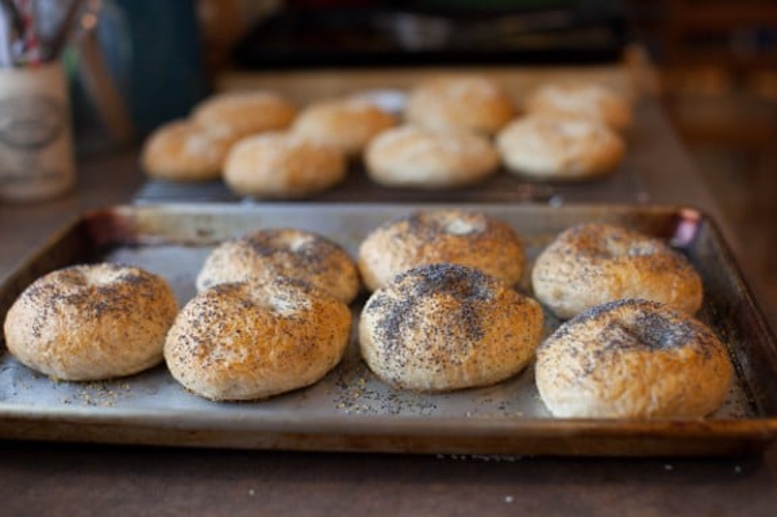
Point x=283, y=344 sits 73.7 centimeters from the camera.
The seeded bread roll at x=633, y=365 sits 69.5 centimeters from the camera.
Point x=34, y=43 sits 97.3 centimeters from the camera.
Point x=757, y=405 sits 71.6 centimeters from the camera.
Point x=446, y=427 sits 67.0 centimeters from the camera.
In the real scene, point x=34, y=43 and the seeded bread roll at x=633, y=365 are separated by 52.6 centimeters, point to point.
